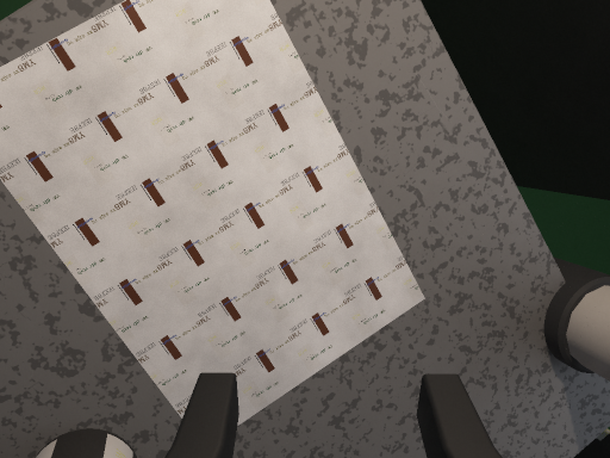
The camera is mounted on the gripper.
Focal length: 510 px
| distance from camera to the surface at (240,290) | 0.38 m |
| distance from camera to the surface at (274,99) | 0.36 m |
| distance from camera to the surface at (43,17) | 0.32 m |
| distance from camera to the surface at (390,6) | 0.37 m |
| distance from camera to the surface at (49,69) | 0.32 m |
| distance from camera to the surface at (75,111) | 0.33 m |
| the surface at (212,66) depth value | 0.35 m |
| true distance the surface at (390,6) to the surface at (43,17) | 0.23 m |
